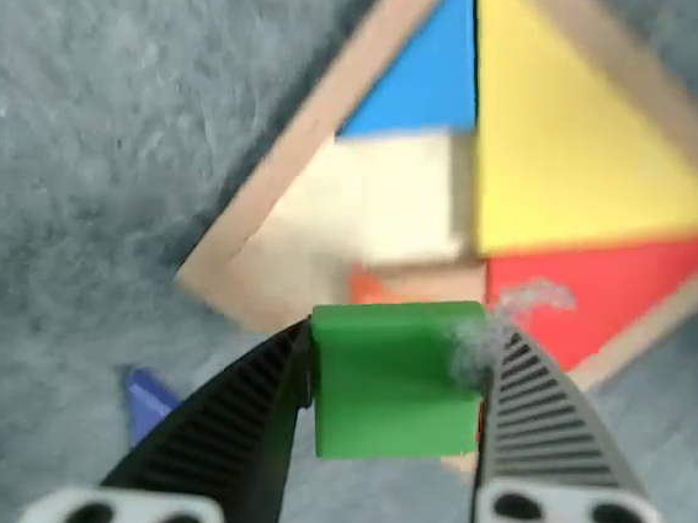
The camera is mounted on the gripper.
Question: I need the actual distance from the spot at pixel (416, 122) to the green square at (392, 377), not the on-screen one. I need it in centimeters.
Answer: 6.1 cm

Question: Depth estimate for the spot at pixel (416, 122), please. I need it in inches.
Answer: 5.3 in

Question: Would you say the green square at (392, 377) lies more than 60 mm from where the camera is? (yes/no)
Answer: yes

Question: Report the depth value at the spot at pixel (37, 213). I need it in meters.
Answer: 0.160 m

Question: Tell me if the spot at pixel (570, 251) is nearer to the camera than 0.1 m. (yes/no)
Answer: no

